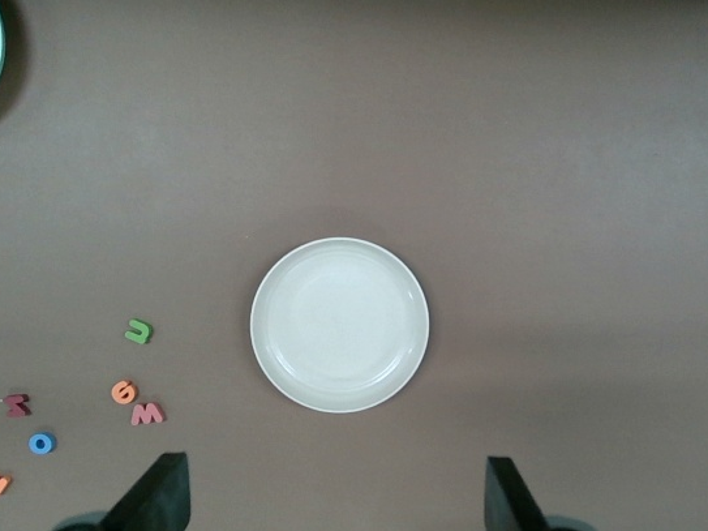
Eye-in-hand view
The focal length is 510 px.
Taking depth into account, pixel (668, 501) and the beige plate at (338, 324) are 18.7 inches apart.
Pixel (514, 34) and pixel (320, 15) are 8.4 inches apart.
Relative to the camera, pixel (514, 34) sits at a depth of 21.9 inches.
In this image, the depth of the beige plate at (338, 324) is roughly 22.8 inches.
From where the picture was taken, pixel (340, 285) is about 22.6 inches away.
